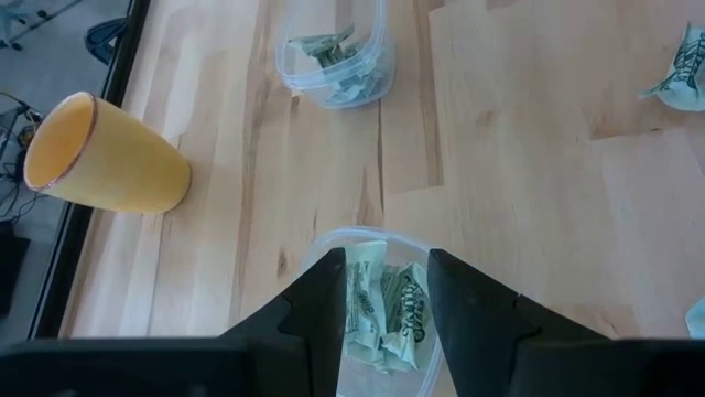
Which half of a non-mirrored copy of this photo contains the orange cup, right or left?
left

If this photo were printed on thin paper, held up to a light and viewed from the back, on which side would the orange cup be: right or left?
right

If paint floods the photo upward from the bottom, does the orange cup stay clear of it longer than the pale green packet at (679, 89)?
no

